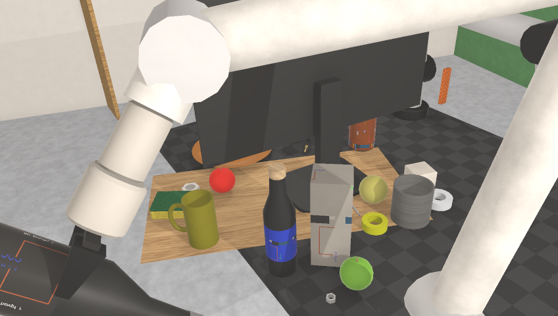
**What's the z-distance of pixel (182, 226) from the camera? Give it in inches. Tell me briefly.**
Approximately 38.6 inches.

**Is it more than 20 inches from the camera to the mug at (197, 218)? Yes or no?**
yes

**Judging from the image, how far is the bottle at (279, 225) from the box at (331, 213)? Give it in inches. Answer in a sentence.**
They're about 3.8 inches apart.

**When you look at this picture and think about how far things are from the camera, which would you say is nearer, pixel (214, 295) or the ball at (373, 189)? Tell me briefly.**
The ball at (373, 189), it seems.

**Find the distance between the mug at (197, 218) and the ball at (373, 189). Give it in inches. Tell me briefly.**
Looks like 15.6 inches.

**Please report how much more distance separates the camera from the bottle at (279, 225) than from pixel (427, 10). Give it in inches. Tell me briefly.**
15.3 inches, approximately.

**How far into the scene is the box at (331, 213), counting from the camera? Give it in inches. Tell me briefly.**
Somewhere near 31.0 inches.

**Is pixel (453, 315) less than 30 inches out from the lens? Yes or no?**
yes

